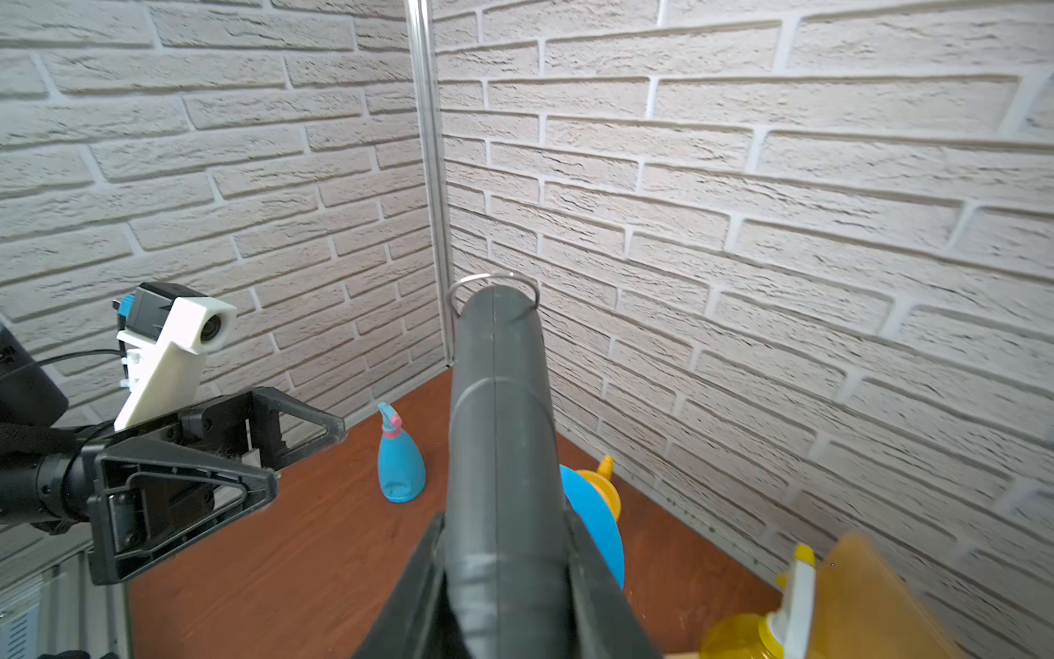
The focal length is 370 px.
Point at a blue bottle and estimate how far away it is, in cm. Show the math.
Pixel: (402, 464)
Endpoints: (401, 422), (401, 503)
Size in the image = 503 - 422 = 81 px
Physical size ≈ 15.0 cm
Distance from the camera = focal length * physical size / size in the image = 370 * 15.0 / 81 = 68.5 cm
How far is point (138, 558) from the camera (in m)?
0.195
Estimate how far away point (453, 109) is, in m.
0.744
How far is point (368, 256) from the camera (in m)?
0.805
